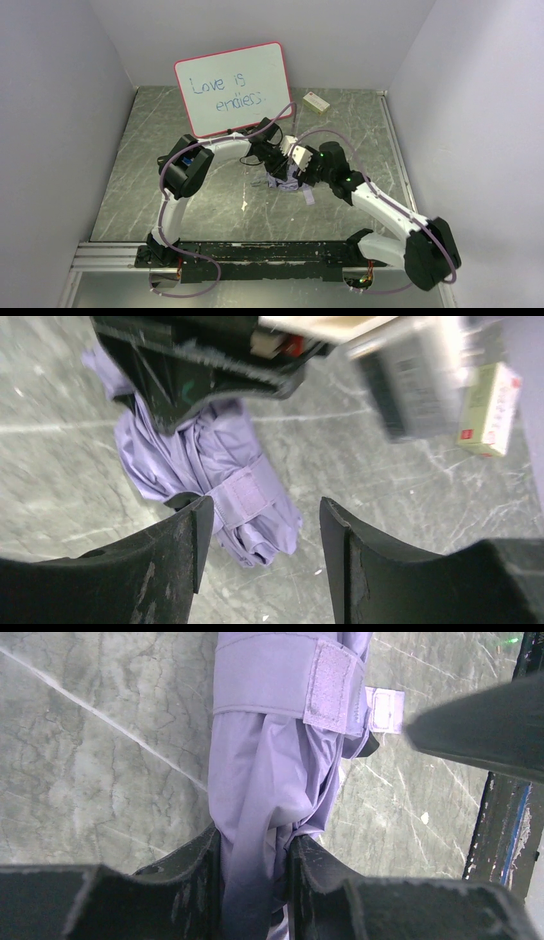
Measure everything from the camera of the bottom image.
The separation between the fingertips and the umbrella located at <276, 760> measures 6.3 centimeters.
